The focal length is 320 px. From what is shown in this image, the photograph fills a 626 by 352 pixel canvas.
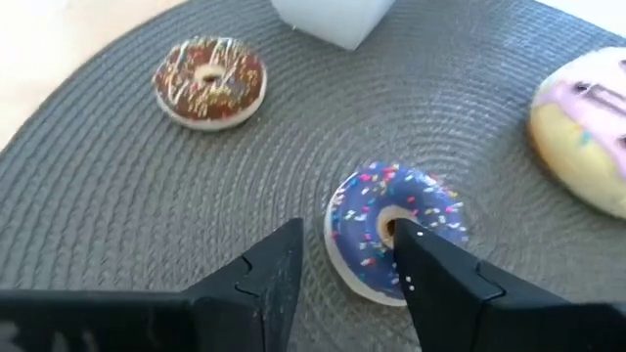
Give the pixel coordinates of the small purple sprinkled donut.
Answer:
(388, 230)

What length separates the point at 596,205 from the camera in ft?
0.441

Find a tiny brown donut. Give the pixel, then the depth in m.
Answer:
(211,80), 0.139 m

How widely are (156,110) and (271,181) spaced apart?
0.070 m

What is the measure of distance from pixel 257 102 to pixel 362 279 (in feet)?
0.291

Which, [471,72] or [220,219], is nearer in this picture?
[220,219]

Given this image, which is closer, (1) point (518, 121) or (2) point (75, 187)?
(2) point (75, 187)

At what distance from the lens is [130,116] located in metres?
0.150

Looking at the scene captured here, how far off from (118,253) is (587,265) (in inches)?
7.33

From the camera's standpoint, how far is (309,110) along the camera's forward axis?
0.522 ft

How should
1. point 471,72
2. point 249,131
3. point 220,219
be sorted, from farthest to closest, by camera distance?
point 471,72 → point 249,131 → point 220,219

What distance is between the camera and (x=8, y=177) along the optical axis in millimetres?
131

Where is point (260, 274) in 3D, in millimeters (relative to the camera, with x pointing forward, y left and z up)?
(66, 12, -20)

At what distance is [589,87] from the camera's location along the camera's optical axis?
0.134 m

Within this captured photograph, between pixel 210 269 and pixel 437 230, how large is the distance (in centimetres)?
8.3

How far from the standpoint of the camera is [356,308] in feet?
0.373

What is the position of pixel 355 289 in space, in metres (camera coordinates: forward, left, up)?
(0.113, -0.014, -0.039)

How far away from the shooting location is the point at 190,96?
0.134 m

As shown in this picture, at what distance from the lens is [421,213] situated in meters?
0.114
